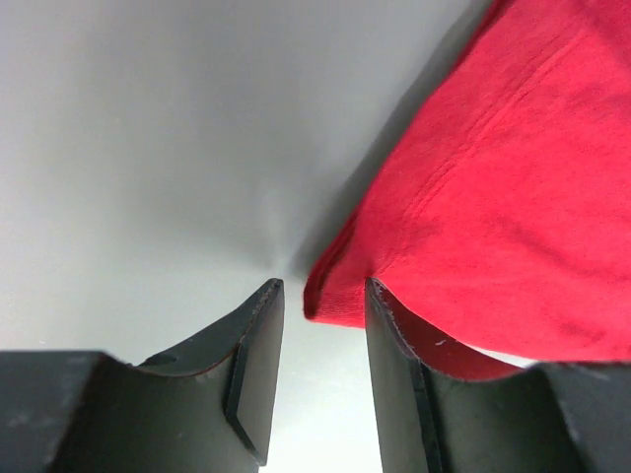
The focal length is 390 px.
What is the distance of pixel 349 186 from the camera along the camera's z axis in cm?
14.1

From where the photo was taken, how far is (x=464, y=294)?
0.553ft

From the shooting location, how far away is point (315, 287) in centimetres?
15.4

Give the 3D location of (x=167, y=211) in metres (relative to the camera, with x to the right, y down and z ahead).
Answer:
(-0.054, -0.009, 0.135)

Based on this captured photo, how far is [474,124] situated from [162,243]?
0.118m

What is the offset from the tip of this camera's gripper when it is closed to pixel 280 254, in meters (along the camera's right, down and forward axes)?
(-0.017, -0.012, 0.006)

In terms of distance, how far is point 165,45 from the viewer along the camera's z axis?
4.14 inches

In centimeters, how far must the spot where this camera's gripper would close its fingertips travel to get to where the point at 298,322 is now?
3.8

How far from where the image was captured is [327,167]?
13.5cm

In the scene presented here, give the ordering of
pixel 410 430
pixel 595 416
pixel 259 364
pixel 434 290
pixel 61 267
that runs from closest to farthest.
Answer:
1. pixel 595 416
2. pixel 410 430
3. pixel 259 364
4. pixel 61 267
5. pixel 434 290

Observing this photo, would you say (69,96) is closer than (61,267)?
Yes

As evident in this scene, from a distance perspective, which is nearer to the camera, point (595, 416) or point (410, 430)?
point (595, 416)

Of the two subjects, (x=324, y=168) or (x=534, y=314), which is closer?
(x=324, y=168)

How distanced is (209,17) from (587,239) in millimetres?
166

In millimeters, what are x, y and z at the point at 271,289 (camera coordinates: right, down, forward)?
(-16, 17, 127)

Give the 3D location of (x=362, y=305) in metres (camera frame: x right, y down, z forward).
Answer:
(0.017, 0.029, 0.161)

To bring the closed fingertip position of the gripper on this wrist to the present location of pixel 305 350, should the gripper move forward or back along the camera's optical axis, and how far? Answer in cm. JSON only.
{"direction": "forward", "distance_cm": 4.3}

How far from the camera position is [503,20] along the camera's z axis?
0.109 meters

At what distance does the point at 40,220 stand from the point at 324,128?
0.101m

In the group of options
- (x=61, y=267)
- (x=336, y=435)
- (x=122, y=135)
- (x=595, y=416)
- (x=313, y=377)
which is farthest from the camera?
(x=336, y=435)

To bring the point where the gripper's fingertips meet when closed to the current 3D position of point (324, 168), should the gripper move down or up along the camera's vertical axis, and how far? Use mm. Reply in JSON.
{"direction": "up", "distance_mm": 43}

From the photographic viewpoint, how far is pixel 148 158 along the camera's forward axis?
123 millimetres

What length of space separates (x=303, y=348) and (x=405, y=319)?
10.4 centimetres

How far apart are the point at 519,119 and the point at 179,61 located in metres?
0.108

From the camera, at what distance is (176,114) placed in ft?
0.382

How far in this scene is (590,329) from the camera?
0.631 ft

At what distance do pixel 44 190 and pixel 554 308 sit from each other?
214 millimetres
